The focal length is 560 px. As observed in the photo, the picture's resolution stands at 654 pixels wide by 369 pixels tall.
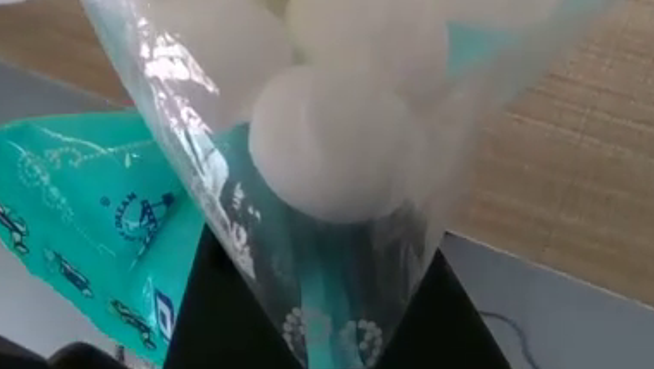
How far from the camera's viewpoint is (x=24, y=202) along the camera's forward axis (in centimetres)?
9.9

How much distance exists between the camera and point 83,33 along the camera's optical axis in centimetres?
34.7

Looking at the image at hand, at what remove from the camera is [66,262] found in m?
0.107

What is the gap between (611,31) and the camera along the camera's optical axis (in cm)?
27.5

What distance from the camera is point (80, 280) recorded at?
110 millimetres

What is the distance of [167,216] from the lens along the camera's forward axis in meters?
0.107

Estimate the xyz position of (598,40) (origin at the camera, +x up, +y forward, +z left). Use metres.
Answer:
(0.067, 0.277, -0.125)

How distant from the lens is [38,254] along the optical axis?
0.355 ft

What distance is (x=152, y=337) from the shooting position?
0.112 meters

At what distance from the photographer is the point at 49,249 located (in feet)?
0.345

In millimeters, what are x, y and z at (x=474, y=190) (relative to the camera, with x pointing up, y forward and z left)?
(-3, 305, -74)

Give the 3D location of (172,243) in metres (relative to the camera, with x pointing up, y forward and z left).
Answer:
(-0.011, 0.106, 0.029)
